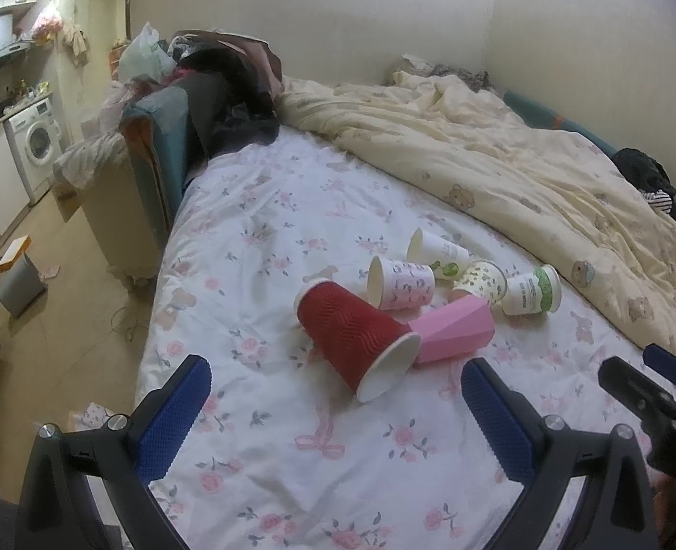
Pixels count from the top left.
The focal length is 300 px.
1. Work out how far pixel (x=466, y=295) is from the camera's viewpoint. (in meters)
0.348 m.
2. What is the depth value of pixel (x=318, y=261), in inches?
Pixel (x=318, y=261) sits about 16.9 in away.
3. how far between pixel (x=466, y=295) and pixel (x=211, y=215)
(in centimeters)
Close to 40.9 cm.
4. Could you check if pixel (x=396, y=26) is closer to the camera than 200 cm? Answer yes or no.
Yes
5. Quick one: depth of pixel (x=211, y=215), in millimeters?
459 mm.
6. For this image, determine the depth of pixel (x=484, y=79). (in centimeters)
Maybe 128.4 cm.
